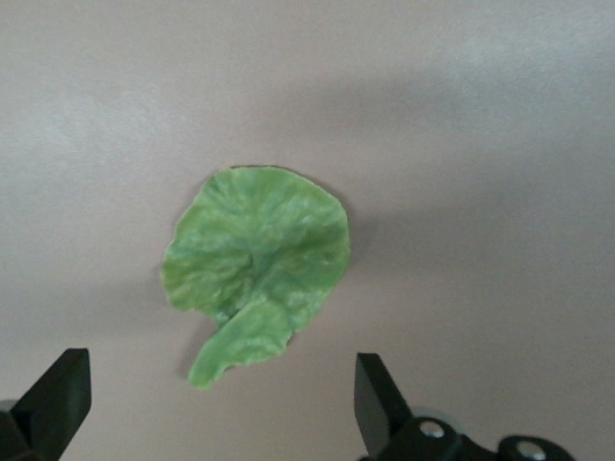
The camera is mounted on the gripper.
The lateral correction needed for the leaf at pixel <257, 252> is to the right.
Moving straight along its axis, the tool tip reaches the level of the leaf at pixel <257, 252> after 4.2 in.
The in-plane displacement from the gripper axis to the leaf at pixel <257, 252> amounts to 0.5 in right and 1.0 in up.
